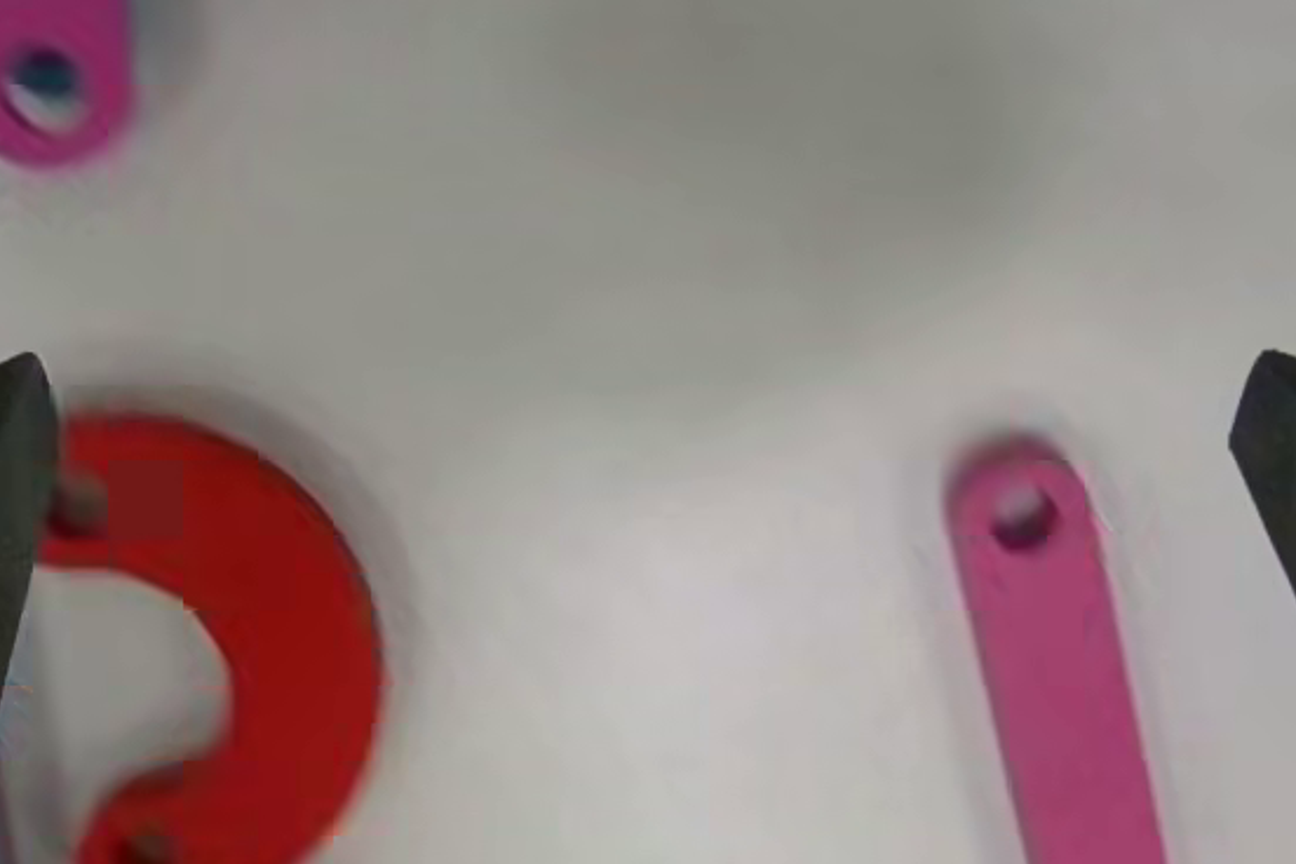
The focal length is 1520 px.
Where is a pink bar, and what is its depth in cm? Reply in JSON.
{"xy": [1088, 834], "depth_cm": 20.5}
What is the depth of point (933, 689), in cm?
20.8
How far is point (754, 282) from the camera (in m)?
0.19
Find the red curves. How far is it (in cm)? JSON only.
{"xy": [245, 644], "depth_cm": 19.4}
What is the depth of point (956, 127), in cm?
18.6
